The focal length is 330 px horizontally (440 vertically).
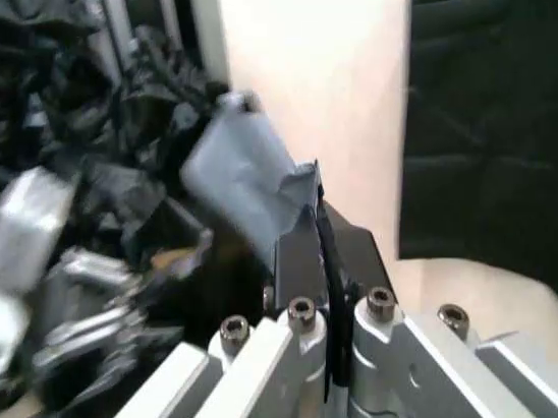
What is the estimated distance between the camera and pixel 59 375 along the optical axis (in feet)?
0.654

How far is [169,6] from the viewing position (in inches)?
40.28

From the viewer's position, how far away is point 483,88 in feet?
1.057

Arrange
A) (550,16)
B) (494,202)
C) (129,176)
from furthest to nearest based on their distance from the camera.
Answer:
(129,176) > (494,202) > (550,16)

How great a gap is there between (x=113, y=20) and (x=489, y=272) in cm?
101.2

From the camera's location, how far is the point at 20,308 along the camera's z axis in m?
0.194

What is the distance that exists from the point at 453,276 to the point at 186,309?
0.391 m

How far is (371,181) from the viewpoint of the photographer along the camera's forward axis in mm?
524

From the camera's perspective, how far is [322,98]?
544 mm

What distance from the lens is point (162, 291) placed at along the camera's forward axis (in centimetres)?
23.3

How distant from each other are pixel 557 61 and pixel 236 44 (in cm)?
53.2

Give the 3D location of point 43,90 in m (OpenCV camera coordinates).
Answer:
(-0.571, -0.216, 0.806)

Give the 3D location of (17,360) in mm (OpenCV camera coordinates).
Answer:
(-157, 68, 196)

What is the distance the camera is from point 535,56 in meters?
0.289

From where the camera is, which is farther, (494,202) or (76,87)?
(76,87)

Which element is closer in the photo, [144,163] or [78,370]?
[78,370]

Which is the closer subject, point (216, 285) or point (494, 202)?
point (216, 285)

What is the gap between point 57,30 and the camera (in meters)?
0.813

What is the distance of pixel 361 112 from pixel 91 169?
0.607m

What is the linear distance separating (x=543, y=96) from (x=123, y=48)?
3.310 feet

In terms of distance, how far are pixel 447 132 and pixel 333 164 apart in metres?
0.241

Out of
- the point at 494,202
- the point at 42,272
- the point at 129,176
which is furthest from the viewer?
the point at 129,176

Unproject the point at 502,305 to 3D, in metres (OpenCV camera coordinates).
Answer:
(0.289, 0.094, 0.421)
